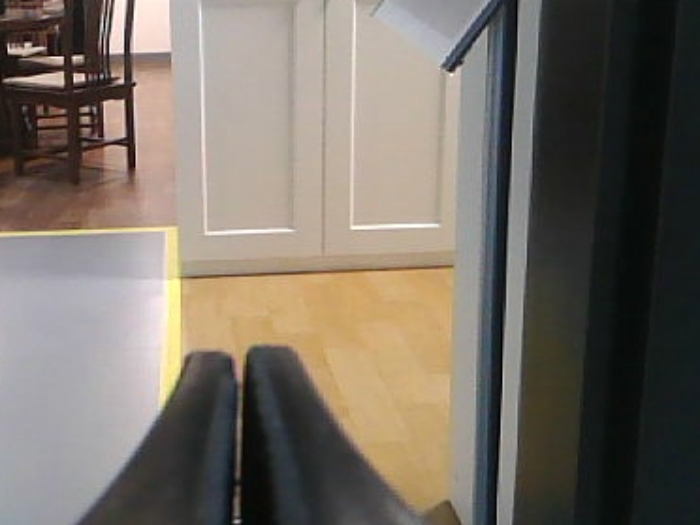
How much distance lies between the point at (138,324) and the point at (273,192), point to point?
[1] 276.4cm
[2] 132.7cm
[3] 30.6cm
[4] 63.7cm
4
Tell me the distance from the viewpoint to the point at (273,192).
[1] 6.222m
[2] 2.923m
2
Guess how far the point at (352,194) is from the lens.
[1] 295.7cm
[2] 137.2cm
1
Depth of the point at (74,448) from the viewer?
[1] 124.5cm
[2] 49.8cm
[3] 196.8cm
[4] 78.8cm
3
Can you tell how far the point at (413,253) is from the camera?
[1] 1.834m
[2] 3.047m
2
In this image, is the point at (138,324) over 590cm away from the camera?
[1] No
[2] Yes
1
